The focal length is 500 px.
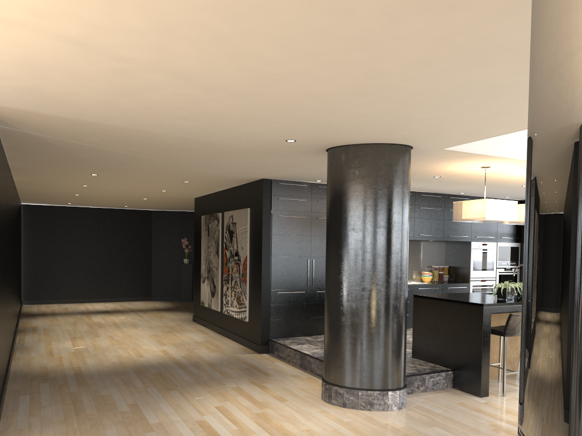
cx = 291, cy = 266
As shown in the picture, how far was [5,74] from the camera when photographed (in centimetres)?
318

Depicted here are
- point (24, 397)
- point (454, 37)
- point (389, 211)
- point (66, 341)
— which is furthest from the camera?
point (66, 341)

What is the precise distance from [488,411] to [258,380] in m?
2.68

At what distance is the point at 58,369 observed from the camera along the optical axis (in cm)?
664

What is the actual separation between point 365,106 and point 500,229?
7.38m

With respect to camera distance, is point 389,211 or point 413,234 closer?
point 389,211

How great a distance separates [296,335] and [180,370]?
2.15m

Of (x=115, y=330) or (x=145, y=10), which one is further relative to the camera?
(x=115, y=330)

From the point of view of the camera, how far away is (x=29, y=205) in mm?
13580

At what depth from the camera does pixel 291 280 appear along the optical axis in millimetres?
8020

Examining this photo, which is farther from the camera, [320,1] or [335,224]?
[335,224]

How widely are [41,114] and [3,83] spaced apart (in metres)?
0.80

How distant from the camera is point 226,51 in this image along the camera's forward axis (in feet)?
9.04

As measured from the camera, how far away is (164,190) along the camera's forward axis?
968 cm

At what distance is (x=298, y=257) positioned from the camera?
807 centimetres

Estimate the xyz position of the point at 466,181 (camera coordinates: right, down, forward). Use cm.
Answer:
(272, -131, 779)

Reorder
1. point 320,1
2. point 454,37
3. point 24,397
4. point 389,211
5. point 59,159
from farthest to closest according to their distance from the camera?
point 59,159, point 24,397, point 389,211, point 454,37, point 320,1

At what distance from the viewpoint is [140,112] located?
13.3 ft

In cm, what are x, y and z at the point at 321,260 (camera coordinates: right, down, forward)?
(51, -9, 826)

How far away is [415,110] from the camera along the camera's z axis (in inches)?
152

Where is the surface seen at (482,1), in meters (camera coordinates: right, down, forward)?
(0.82, -1.14, 2.16)

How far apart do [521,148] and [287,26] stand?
4.36m

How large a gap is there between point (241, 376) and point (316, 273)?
95.4 inches
